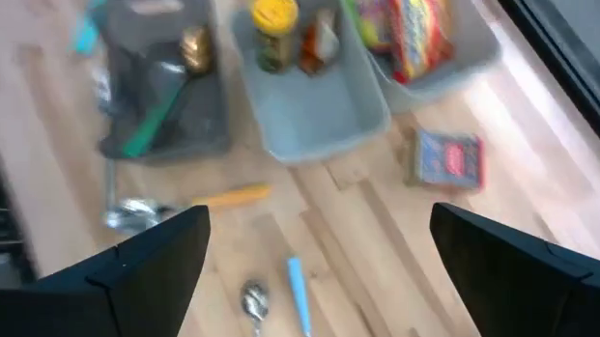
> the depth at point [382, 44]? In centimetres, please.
about 38.0 centimetres
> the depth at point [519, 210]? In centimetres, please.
about 40.8 centimetres
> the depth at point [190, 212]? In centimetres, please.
about 9.7 centimetres
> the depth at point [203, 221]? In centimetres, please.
about 10.0 centimetres
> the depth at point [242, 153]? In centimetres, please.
about 40.6 centimetres
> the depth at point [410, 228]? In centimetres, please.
about 39.7 centimetres
